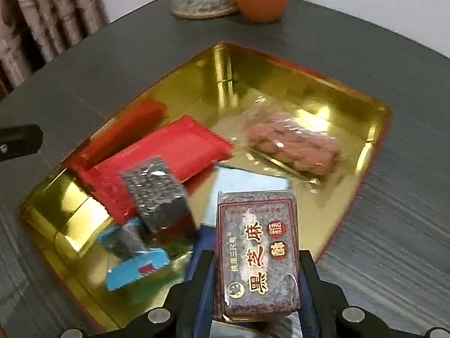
<question>Suppose someone exchanges the positions of the dark speckled snack packet at column 259, row 253 and the small grey speckled packet at column 158, row 200; where would the small grey speckled packet at column 158, row 200 sit relative to the dark speckled snack packet at column 259, row 253 in the photo, right or left?</question>
<answer>right</answer>
<question>Starting your eye at the dark speckled snack packet at column 259, row 253 in the image and moving it to the small grey speckled packet at column 158, row 200, does your gaze move left or right?</question>
<answer>left</answer>
<question>If the camera pans left, does the gold tin tray at column 305, row 82 leave the frame later or earlier than whatever is at the centre right now?</question>
<answer>earlier</answer>
<question>If the photo were rotated 90 degrees clockwise, which would be further left: the small grey speckled packet at column 158, row 200 or the dark speckled snack packet at column 259, row 253?</question>
<answer>the dark speckled snack packet</answer>
